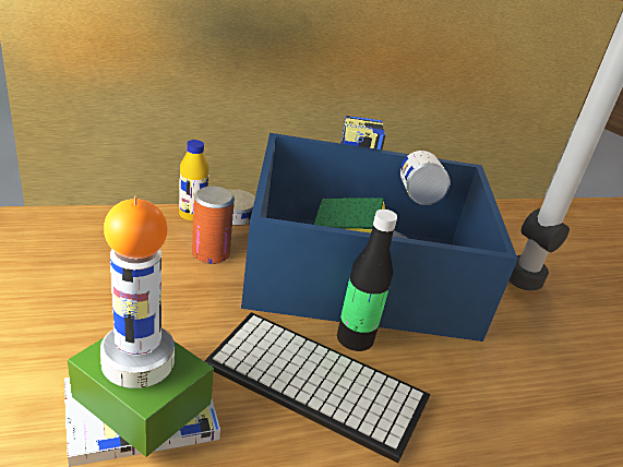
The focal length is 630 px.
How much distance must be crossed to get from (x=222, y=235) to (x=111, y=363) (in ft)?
1.257

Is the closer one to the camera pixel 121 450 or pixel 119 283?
pixel 119 283

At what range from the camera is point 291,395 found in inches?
33.47

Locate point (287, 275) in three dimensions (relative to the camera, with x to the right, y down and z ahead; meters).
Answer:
(-0.037, 0.065, 0.967)

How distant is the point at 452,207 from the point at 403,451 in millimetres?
554

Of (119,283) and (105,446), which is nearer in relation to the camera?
(119,283)

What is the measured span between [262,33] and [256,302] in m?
0.725

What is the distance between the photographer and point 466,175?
118.1cm

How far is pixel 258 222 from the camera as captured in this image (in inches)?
36.03

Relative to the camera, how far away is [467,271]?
0.948 meters

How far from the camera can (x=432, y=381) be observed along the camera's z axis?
0.934 m

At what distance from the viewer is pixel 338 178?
3.924ft

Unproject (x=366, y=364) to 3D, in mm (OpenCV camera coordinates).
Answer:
(81, 194, 923)

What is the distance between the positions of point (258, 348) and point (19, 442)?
13.00 inches

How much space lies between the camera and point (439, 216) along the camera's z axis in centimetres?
123.3

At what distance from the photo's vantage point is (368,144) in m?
1.176

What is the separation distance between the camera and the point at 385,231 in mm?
860

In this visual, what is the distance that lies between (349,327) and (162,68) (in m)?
0.815

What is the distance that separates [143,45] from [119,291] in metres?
0.882

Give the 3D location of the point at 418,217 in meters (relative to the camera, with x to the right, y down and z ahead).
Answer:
(0.210, -0.031, 1.236)
